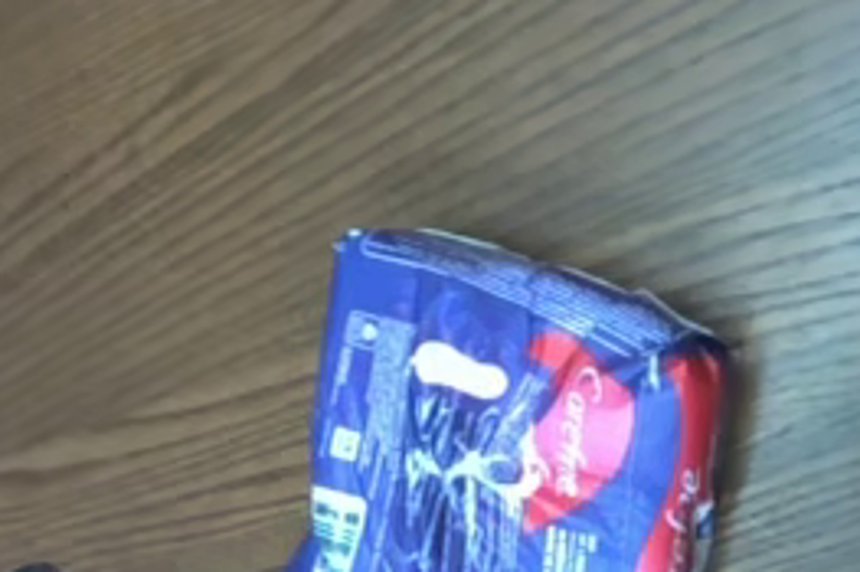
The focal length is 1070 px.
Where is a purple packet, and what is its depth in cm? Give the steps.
Location: (498, 567)
Edge pixels: (315, 459), (711, 532)
Size in the image = √((711 - 315)² + (532 - 459)²) = 403 px
Actual size ≈ 11.9 cm
Distance from the camera = focal length × actual size / size in the image = 1070 × 11.9 / 403 = 31.6 cm
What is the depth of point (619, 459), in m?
0.283
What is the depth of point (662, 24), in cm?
34.7
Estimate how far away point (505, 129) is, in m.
0.367
